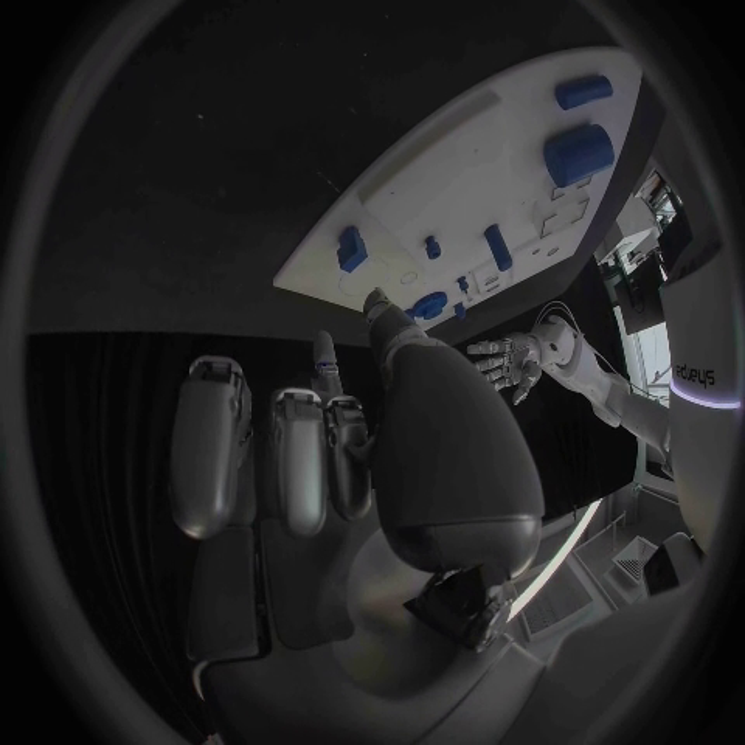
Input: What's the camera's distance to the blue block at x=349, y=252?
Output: Seen from the camera, the blue block at x=349, y=252 lies at a depth of 6.2 inches.
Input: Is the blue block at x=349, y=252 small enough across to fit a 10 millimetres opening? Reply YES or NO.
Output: NO
